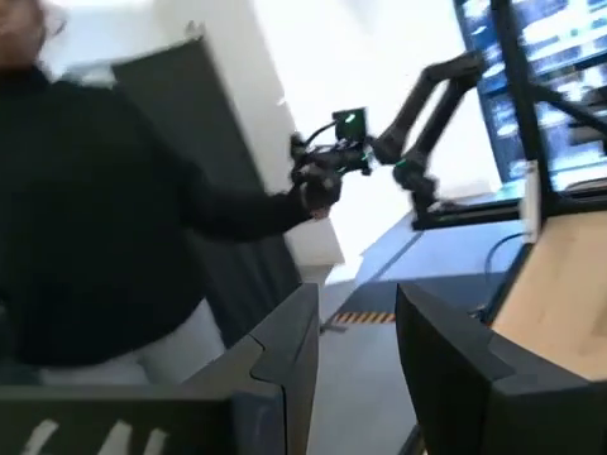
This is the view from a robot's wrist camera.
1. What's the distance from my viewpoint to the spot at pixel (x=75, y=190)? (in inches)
27.2 in
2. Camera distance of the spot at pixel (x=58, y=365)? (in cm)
71.8 cm
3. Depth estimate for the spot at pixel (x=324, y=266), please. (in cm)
358.2 cm
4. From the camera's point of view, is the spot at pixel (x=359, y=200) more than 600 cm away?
No
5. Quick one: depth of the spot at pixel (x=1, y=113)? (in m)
0.676 m
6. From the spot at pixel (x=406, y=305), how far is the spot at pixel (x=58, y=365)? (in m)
0.800 m
